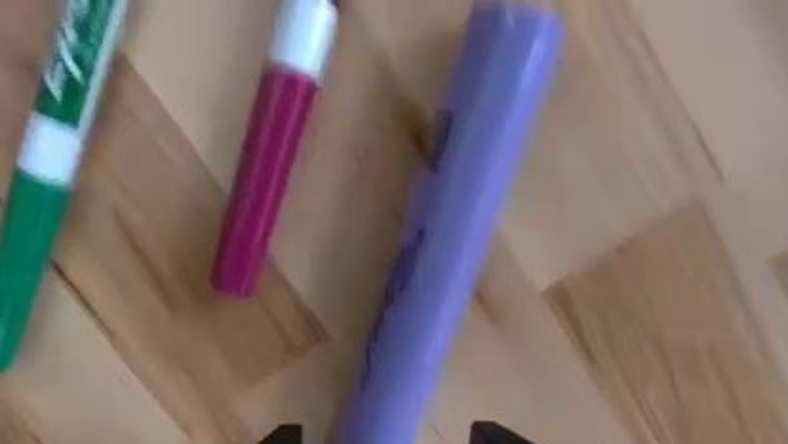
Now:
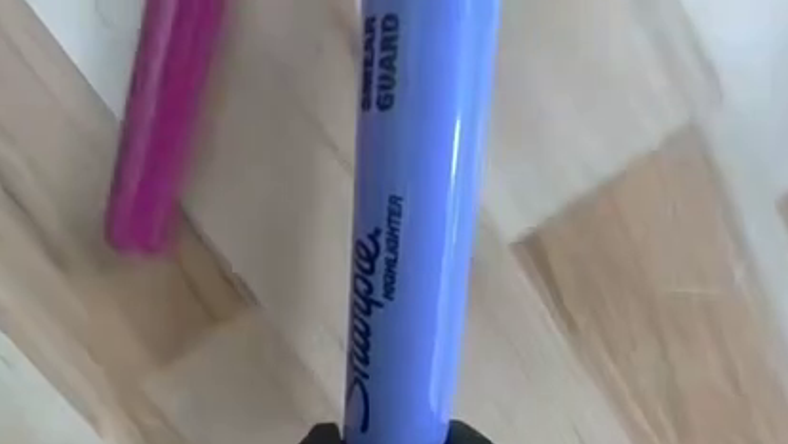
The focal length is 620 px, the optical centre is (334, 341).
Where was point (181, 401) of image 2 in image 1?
[262, 417]
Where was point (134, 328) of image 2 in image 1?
[227, 357]
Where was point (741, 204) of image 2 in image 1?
[738, 262]
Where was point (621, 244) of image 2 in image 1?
[634, 294]
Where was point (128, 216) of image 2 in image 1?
[231, 268]
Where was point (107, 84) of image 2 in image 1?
[218, 164]
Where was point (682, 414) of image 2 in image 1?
[690, 439]
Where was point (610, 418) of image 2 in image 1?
[626, 441]
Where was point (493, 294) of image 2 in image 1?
[526, 334]
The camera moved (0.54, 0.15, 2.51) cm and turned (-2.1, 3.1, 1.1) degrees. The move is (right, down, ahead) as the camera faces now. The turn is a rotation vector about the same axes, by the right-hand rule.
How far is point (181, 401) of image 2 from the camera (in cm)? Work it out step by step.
Same point in image 1: (262, 417)
Lens distortion: small
With the camera's turn undone = (262, 417) rotated by (2.1, -3.1, -1.1) degrees = (229, 396)
Disparity in x = 229 - 181 = 48 px
Pixels from centre = 229 - 334 = -105 px
Depth = (focal length * move right - pixels from centre * move ahead) / disparity = (620 * 0.54 - (-105) * 2.51) / 48 = (334.8 - (-263.55)) / 48 = 598.35 / 48 = 12.5 cm
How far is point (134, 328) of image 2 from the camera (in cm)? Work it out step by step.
Same point in image 1: (227, 357)
Lens distortion: small
With the camera's turn undone = (227, 357) rotated by (2.1, -3.1, -1.1) degrees = (192, 337)
Disparity in x = 192 - 134 = 58 px
Pixels from centre = 192 - 334 = -142 px
Depth = (focal length * move right - pixels from centre * move ahead) / disparity = (620 * 0.54 - (-142) * 2.51) / 58 = (334.8 - (-356.42)) / 58 = 691.22 / 58 = 11.9 cm
